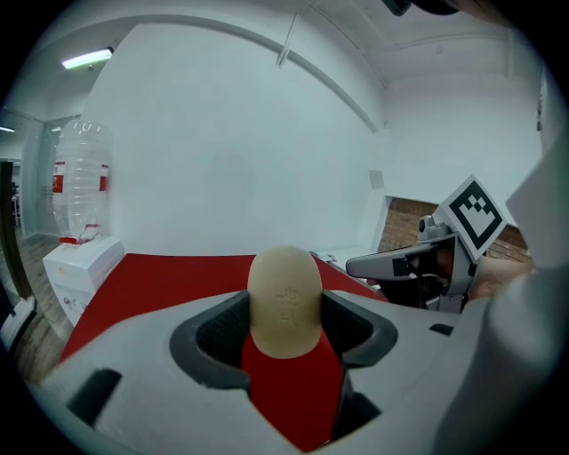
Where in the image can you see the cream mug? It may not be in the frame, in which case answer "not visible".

not visible

I'd like the distance from the camera to the soap. Report lengths in millimetres. Digits only. It may not be in the frame, in which case answer "not visible".

99

